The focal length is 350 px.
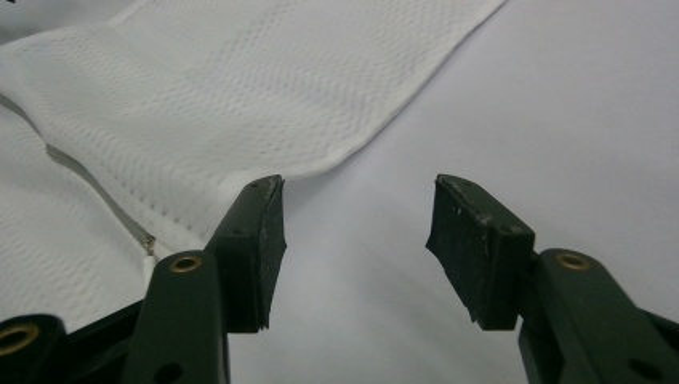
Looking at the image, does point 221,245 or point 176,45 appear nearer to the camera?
point 221,245

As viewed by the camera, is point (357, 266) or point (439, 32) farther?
point (439, 32)

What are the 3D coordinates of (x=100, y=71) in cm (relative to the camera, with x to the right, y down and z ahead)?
(-19.0, -9.6, 27.4)

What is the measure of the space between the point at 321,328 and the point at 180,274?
90 mm

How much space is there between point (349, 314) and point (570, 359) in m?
0.098

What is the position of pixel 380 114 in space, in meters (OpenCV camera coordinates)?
(0.023, -0.043, 0.195)

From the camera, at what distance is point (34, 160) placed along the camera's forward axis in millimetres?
225

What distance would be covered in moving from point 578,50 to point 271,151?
0.179m

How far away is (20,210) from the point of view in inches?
8.37

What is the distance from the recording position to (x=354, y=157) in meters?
0.183

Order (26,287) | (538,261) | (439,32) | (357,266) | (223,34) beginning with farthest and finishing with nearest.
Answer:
(223,34), (439,32), (26,287), (357,266), (538,261)

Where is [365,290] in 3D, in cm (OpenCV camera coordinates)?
(1.1, 4.2, 14.6)

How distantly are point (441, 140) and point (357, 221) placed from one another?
61 millimetres

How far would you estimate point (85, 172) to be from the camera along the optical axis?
0.204 meters

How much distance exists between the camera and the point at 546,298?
6.3cm

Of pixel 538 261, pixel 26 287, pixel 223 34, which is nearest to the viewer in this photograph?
pixel 538 261

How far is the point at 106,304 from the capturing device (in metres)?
0.168

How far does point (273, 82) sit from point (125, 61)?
0.139 m

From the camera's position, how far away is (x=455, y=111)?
18.7cm

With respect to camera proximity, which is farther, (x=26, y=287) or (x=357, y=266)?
(x=26, y=287)

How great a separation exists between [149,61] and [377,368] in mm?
270

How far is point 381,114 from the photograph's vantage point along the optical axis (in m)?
0.194

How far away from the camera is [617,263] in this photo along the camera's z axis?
0.132m
